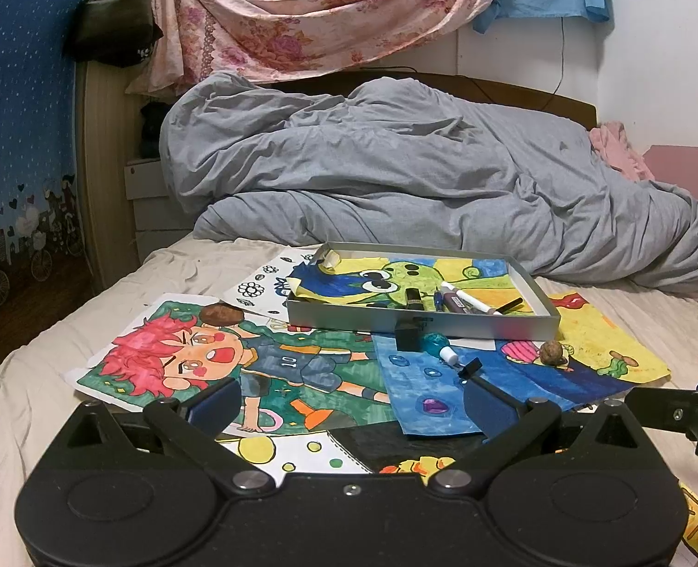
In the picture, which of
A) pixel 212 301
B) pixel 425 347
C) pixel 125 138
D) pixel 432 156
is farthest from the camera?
pixel 125 138

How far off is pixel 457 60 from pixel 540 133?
2.326ft

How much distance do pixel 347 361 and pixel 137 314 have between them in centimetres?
30.4

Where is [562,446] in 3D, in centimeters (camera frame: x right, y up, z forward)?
(6.2, -4.6, 7.8)

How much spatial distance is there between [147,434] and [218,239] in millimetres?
742

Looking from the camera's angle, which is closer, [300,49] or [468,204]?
[468,204]

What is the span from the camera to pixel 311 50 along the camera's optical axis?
1065 millimetres

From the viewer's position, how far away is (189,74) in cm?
97.9

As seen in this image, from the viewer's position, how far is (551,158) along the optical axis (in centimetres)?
68.6

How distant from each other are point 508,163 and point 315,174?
0.427m

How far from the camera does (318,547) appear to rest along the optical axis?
0.136 ft

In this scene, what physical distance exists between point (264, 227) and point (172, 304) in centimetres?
31.8

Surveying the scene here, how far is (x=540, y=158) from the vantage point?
2.299 ft

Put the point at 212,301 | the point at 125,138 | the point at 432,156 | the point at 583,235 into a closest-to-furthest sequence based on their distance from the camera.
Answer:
the point at 212,301, the point at 583,235, the point at 432,156, the point at 125,138

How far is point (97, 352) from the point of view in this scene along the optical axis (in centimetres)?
32.9

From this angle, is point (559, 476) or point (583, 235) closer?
point (559, 476)

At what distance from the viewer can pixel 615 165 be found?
75.1 cm

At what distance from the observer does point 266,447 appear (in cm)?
23.7

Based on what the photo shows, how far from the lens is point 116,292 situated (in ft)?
1.609

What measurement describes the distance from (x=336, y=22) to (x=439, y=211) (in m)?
0.884

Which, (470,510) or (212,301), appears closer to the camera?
(470,510)

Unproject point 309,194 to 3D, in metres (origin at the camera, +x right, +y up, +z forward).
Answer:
(-0.082, 0.186, 0.706)

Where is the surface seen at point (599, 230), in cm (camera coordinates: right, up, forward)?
(45.9, 10.2, 50.7)
